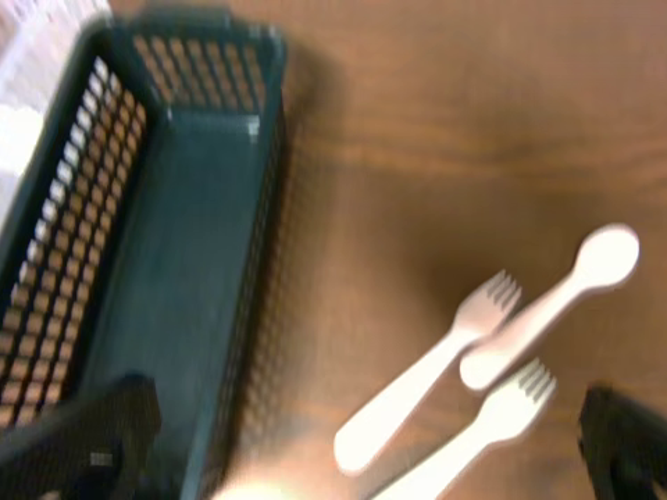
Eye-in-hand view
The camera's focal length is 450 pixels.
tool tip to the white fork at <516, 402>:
22 centimetres
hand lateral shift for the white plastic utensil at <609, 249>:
Right by 17 centimetres
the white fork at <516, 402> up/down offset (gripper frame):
Down by 13 centimetres
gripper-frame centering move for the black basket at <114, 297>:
Left by 17 centimetres, down by 9 centimetres
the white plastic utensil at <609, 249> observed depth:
32 centimetres
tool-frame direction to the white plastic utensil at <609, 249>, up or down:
Down
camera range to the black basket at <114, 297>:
31 centimetres
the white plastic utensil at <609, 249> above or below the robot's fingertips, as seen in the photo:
Above
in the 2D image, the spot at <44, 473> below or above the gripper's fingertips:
Below
